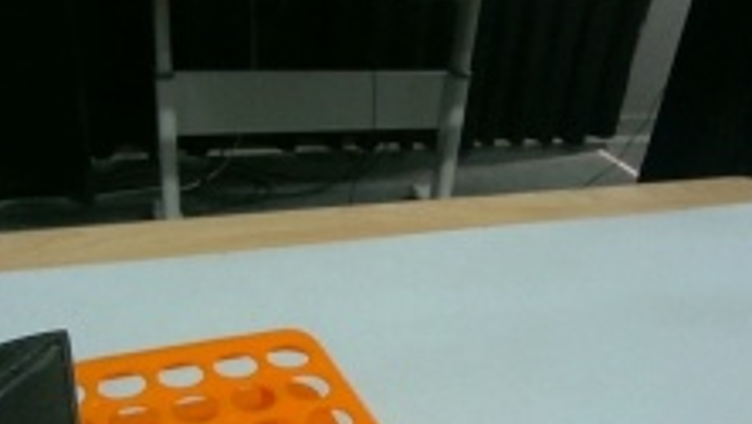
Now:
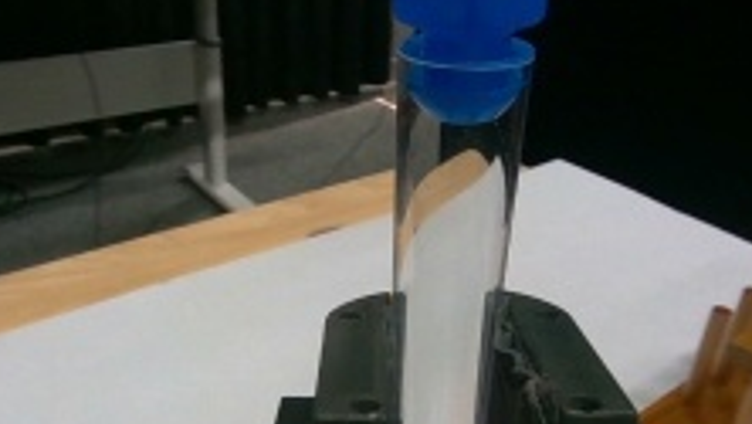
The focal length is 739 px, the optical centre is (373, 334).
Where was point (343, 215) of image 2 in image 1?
[626, 209]
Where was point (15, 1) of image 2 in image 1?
[299, 21]
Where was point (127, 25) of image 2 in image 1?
[386, 52]
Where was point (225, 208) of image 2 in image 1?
hidden
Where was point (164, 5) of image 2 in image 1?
[421, 38]
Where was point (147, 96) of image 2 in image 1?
[395, 116]
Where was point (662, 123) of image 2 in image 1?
out of view
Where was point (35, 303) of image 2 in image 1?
[375, 229]
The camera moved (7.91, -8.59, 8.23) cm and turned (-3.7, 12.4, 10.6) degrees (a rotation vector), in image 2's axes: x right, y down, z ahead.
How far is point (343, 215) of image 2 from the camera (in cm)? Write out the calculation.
In image 1: (626, 209)
Lens distortion: small
With the camera's turn undone = (626, 209) rotated by (3.7, -12.4, -10.6) degrees = (430, 137)
Shift in x = 430 - 343 = 87 px
Pixels from centre = 430 - 373 = 57 px
Depth = (focal length * move right - pixels from centre * move ahead) / shift = (739 * 7.91 - 57 * 8.23) / 87 = (5845.49 - 469.11) / 87 = 5376.38 / 87 = 61.8 cm
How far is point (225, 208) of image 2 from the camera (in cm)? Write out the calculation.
In image 1: hidden, so can't triangulate
Depth: about 191.4 cm
